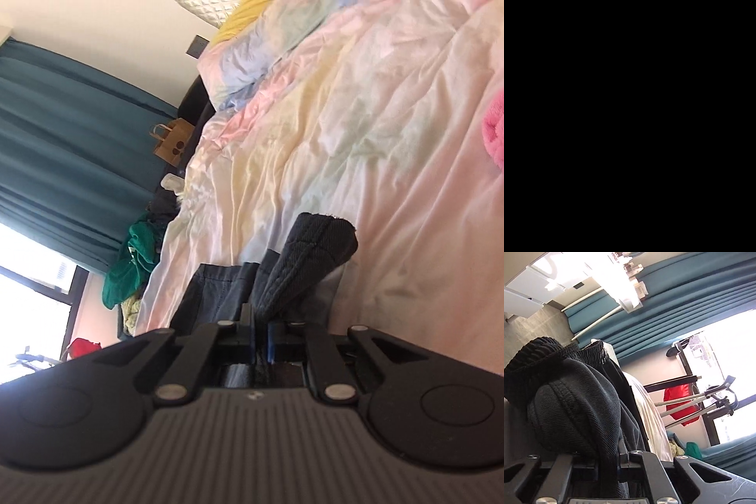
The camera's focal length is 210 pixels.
is the spot at pixel (673, 284) closer than 2.9 feet to the camera no
What's the range from the camera to the spot at pixel (664, 261)? In feet, please. roughly 6.1 feet
Report the depth value at the spot at pixel (518, 261). In feet, please. roughly 2.6 feet
From the camera's viewpoint, is the spot at pixel (514, 328) closer in than the spot at pixel (600, 330)? yes
